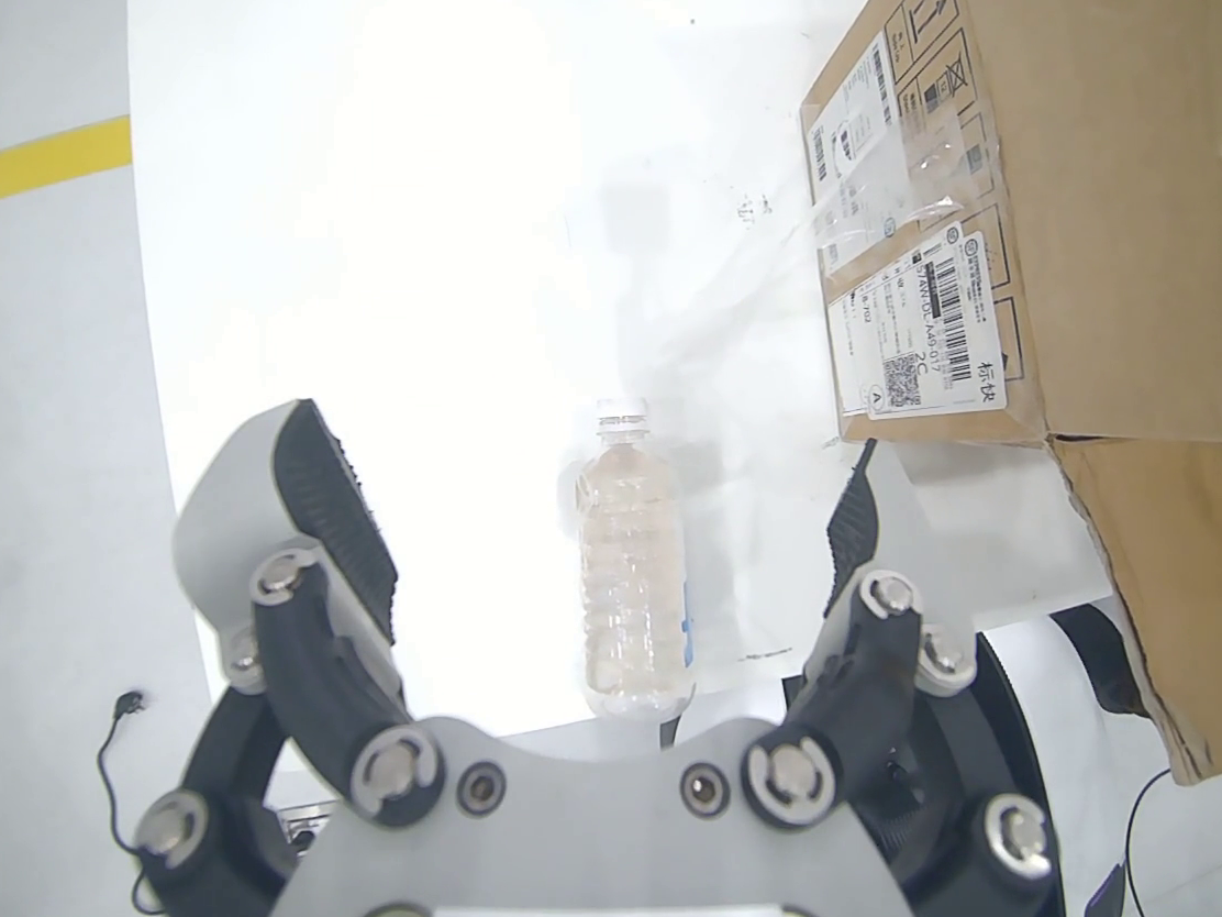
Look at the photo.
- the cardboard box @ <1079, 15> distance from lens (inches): 6
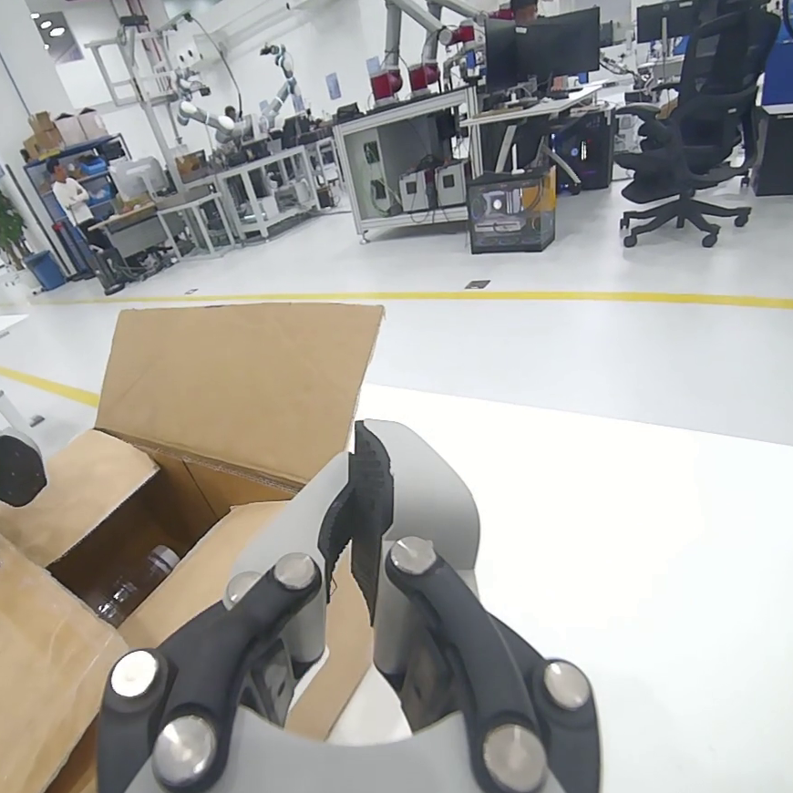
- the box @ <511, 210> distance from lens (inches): 90
